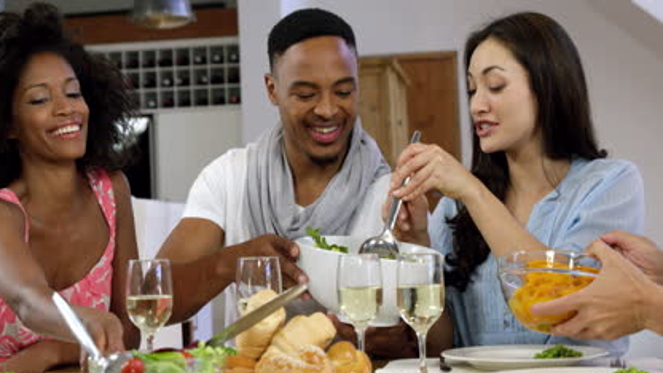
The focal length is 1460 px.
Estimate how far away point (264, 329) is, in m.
2.074
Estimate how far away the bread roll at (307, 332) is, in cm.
207.7
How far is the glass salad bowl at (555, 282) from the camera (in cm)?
218.8
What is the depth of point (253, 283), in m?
2.231
